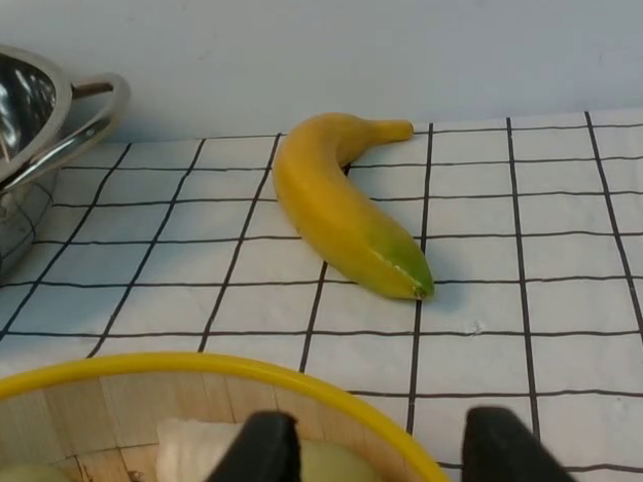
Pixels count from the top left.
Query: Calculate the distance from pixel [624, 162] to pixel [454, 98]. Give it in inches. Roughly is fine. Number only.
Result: 5
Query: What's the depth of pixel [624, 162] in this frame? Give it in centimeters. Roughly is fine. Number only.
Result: 53
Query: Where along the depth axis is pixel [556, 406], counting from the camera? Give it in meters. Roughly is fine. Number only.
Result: 0.37
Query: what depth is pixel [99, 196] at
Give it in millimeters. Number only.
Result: 561
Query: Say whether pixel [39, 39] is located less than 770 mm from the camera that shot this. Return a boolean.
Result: true
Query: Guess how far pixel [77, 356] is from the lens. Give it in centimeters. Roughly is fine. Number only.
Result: 43
